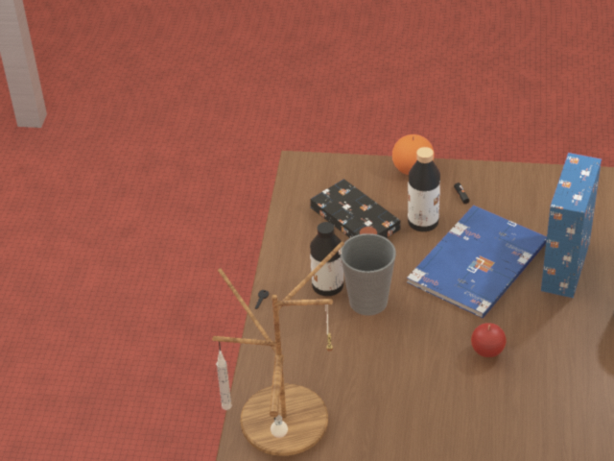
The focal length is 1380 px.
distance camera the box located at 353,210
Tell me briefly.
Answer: I'd say 2.64 meters.
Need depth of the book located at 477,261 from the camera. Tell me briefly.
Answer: It's roughly 2.54 meters from the lens.
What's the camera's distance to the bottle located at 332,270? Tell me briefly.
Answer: Looks like 2.47 meters.
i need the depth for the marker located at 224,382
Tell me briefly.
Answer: 2.19 meters, roughly.
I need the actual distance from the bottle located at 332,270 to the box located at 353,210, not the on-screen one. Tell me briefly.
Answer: Approximately 0.21 meters.
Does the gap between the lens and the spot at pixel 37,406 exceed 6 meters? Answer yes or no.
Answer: no
